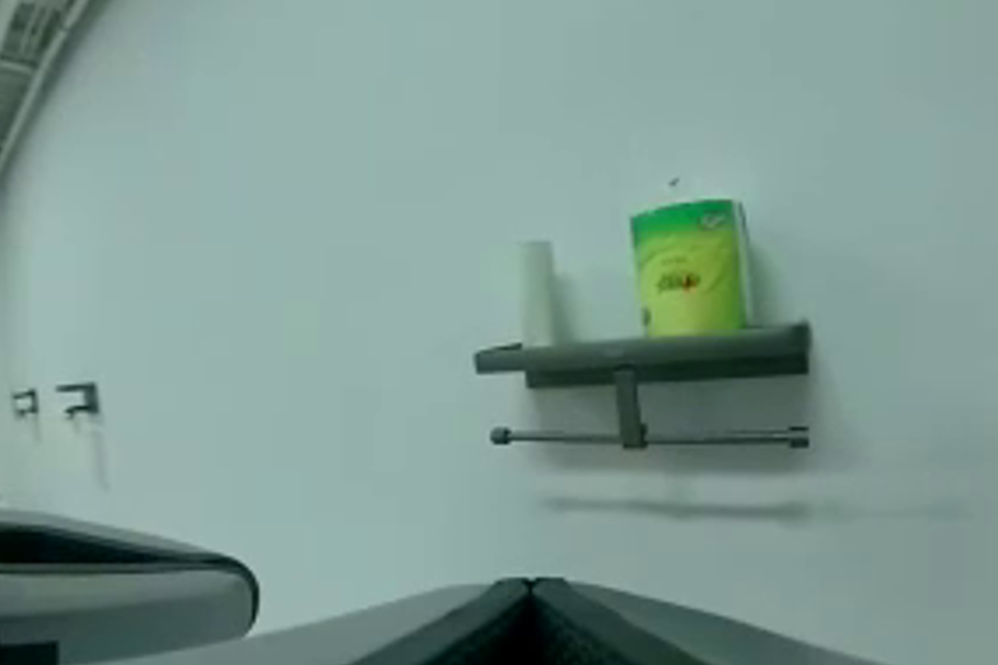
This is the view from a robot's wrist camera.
Of the tube and the wrapped roll, nearest the camera position is the wrapped roll.
The real-world width of the wrapped roll is close to 92 millimetres.
